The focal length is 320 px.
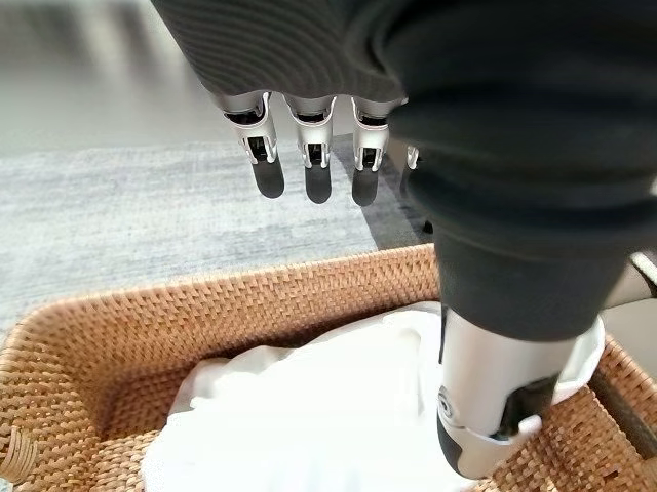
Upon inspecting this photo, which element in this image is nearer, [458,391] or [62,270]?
[458,391]

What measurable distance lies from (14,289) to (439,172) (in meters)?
0.668

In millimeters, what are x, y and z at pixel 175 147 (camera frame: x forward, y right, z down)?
(830, -421, -308)

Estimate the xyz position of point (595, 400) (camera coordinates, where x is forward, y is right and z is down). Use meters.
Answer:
(0.213, 0.175, 0.091)

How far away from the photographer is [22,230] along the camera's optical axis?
0.581m

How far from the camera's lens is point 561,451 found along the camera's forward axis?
0.749 feet

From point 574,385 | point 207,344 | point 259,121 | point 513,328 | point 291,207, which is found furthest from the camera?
point 291,207

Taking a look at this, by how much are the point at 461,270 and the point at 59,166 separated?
0.985 meters

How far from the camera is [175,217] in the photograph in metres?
0.625

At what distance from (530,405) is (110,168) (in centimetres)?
91.7

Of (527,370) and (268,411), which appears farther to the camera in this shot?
(268,411)

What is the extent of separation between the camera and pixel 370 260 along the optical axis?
0.817ft

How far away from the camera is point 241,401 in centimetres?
23.3

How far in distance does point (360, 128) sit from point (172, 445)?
0.757ft

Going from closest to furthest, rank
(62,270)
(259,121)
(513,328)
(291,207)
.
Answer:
(513,328) < (259,121) < (62,270) < (291,207)

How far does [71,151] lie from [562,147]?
1055 millimetres

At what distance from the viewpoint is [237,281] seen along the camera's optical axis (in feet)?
0.773

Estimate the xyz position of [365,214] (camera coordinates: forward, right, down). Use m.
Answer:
(0.659, 0.062, -0.104)

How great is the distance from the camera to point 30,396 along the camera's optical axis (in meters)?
0.181

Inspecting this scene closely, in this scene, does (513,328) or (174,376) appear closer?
(513,328)

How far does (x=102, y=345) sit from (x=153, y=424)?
72 millimetres

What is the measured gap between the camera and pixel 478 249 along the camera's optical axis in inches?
2.32

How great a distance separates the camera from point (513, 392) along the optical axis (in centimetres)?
6.9
